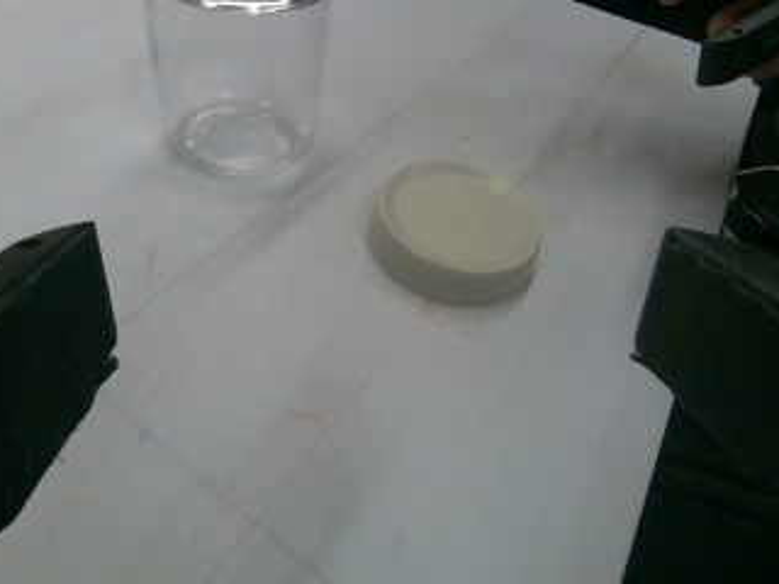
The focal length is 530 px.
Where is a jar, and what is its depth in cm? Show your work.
Position in the image: (237, 83)
Endpoints: (159, 93), (320, 93)
Span in the image = 320 - 159 = 161 px
Physical span ≈ 8.0 cm
Depth = focal length × physical span / span in the image = 530 × 8.0 / 161 = 26.3 cm
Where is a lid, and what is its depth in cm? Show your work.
Position in the image: (456, 229)
Endpoints: (373, 207), (537, 261)
Span in the image = √((537 - 373)² + (261 - 207)²) = 173 px
Physical span ≈ 8.1 cm
Depth = focal length × physical span / span in the image = 530 × 8.1 / 173 = 24.8 cm
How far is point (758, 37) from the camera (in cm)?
21.4
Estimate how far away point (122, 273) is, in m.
0.230
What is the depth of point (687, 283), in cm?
7.4
